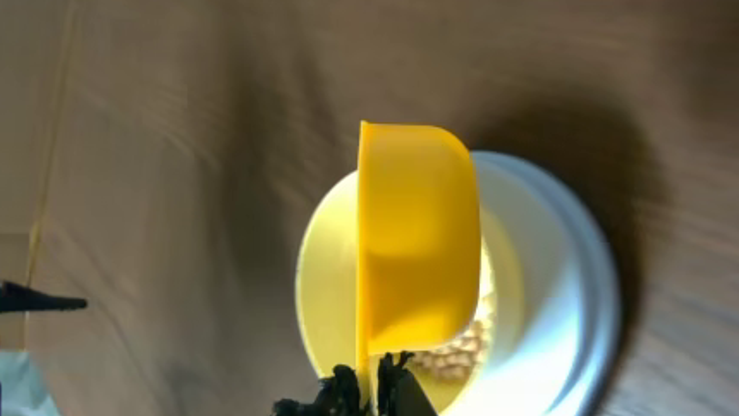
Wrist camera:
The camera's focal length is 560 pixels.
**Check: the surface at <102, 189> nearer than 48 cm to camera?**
no

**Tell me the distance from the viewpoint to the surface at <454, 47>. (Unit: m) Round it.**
approx. 0.33 m

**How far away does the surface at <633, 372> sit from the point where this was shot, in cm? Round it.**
approx. 25 cm

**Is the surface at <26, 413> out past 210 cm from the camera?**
no

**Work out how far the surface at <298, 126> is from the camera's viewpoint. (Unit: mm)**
approx. 433 mm

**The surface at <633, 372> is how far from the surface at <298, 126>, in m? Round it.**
approx. 0.29 m

